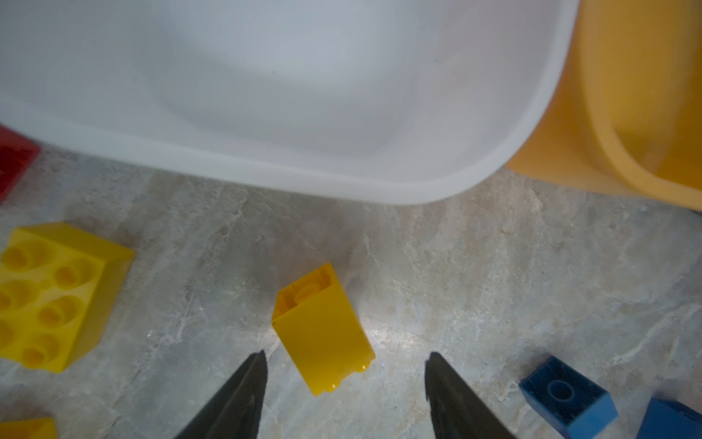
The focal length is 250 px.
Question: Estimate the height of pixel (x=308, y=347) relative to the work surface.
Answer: 1.2 in

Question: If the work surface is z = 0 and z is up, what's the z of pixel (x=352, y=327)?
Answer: 1.2 in

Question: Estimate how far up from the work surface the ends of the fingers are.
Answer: 1.7 in

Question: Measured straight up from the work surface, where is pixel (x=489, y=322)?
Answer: 0.0 in

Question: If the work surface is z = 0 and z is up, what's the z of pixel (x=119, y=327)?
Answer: 0.0 in

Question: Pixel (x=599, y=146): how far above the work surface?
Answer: 2.6 in

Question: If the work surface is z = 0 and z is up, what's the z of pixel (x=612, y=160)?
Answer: 2.6 in

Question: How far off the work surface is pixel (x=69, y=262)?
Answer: 0.8 in

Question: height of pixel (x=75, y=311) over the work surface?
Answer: 0.7 in

